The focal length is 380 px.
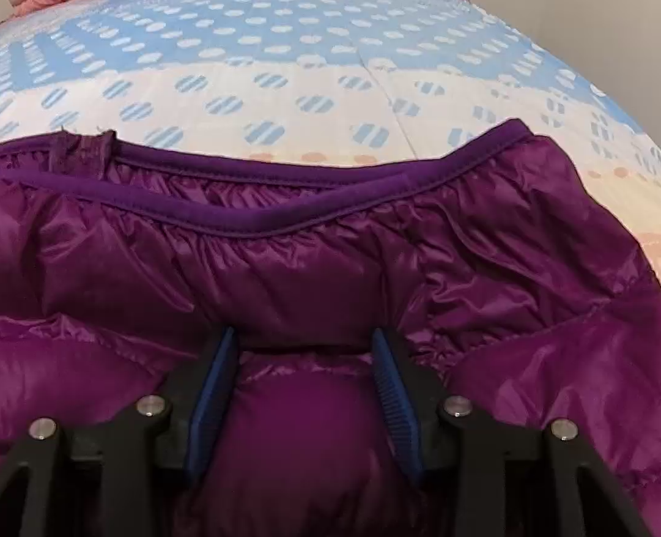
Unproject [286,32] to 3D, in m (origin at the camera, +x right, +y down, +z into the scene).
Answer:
(-0.048, -0.278, 0.380)

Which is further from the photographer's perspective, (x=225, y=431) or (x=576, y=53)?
(x=576, y=53)

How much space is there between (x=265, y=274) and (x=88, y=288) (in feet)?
0.181

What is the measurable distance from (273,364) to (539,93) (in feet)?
1.279

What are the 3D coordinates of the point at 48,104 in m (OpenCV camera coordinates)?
(-0.263, -0.151, 0.253)

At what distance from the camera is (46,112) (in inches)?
9.67

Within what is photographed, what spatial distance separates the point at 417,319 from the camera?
0.387 ft

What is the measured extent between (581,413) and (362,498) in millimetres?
74

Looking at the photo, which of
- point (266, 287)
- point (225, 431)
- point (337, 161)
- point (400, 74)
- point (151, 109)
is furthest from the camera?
point (400, 74)

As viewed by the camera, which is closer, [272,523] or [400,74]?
[272,523]

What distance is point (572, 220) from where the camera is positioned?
114mm

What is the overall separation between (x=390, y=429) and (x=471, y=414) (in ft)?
0.080

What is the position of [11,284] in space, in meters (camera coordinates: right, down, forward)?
(-0.103, 0.008, 0.090)

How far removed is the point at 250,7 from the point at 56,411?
586mm

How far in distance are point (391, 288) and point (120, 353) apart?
0.282 feet

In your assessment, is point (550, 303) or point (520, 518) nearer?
point (520, 518)

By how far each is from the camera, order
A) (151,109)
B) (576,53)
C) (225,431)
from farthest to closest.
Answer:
(576,53) > (151,109) > (225,431)

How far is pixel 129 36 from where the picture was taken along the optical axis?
37.5 centimetres

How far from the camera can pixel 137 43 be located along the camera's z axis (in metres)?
0.353

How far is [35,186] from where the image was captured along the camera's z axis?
101 mm

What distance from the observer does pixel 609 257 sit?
11.7cm

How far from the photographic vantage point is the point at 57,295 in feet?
0.315

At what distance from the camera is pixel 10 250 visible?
0.088m
